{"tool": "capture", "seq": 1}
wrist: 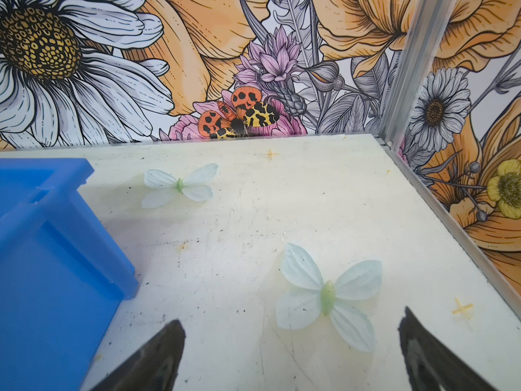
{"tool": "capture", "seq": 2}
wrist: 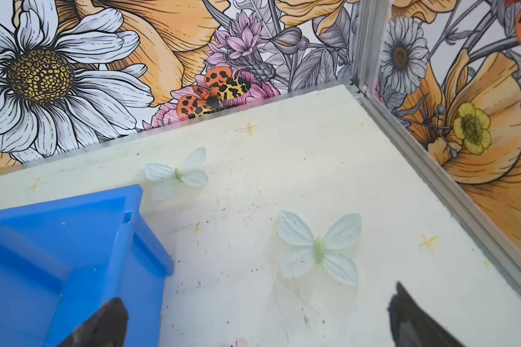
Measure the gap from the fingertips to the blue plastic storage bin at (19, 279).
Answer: About 307 millimeters
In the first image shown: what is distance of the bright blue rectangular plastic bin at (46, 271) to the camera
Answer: About 130 millimeters
